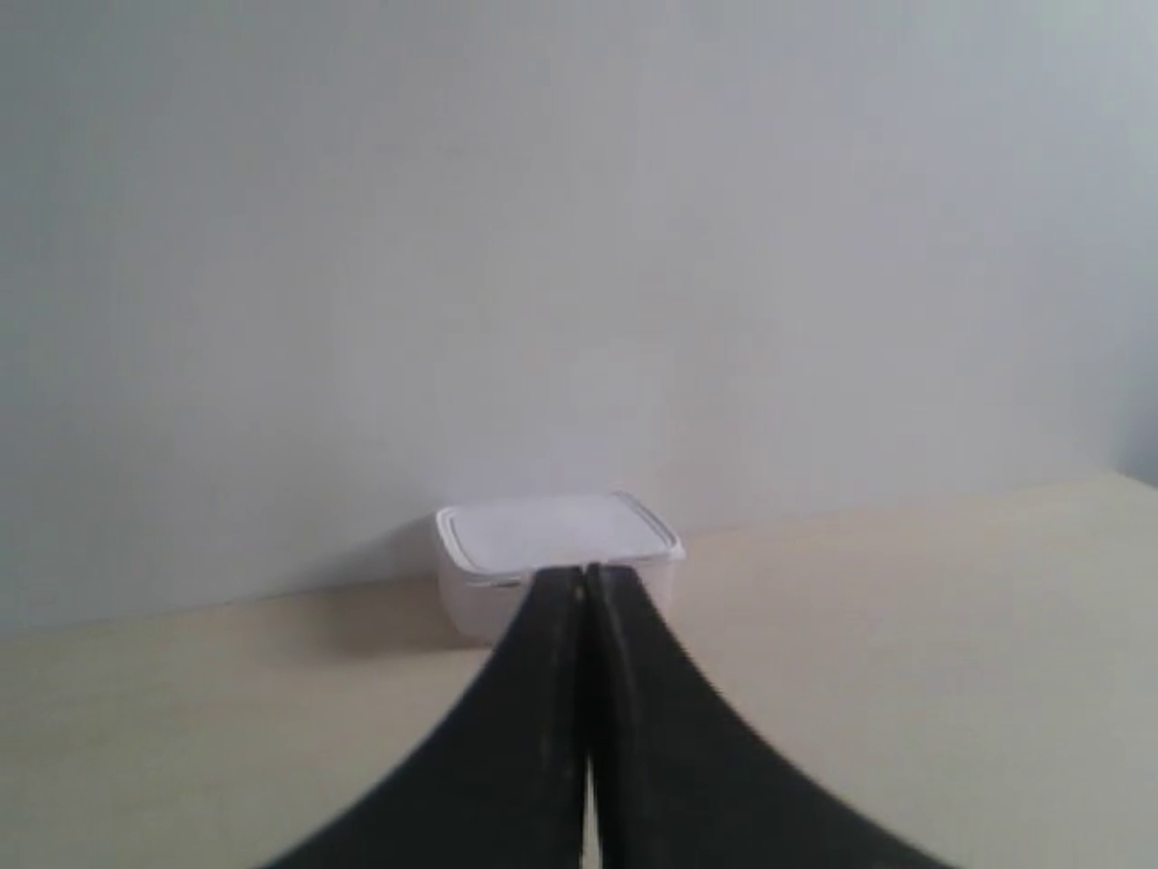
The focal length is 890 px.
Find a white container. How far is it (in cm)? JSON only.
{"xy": [496, 542], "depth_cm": 69.8}
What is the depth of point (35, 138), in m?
0.563
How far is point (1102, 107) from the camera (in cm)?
86.2
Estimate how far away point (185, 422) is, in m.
0.653
